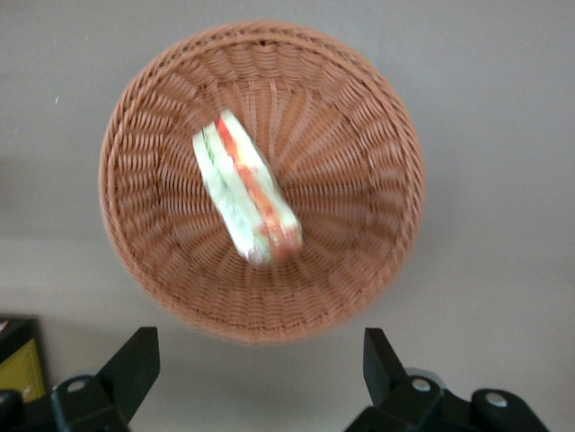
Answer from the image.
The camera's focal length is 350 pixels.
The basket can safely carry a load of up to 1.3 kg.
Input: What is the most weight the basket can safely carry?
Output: The basket can safely carry up to 1.3 kg.
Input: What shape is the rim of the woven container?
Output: Round
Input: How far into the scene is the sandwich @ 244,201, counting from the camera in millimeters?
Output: 261
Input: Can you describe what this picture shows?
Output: A wrapped sandwich lies in a round brown wicker basket on a grey surface, with black gripper fingers at the bottom edge and part of a black and yellow object at the lower left.
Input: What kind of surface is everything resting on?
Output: A plain, smooth grey surface
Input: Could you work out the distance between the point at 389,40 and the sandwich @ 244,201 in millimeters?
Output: 210
